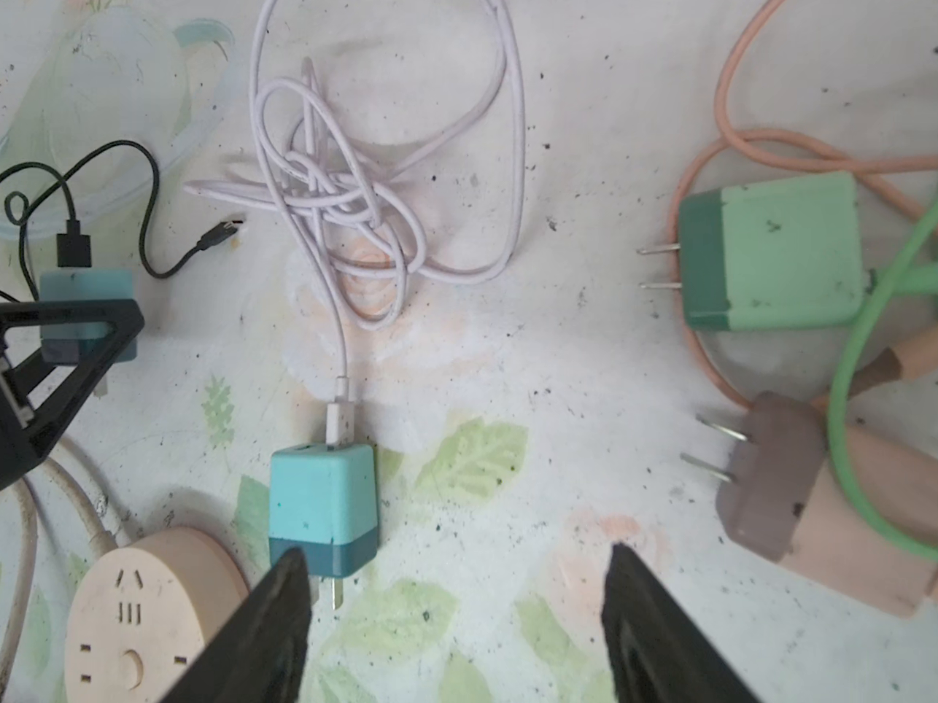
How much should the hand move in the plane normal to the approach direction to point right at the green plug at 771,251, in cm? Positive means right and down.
[+8.8, -3.4]
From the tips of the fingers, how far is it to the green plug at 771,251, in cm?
11.6
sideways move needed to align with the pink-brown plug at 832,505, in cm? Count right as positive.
+9.9
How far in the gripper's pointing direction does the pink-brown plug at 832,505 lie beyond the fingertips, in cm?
3.0
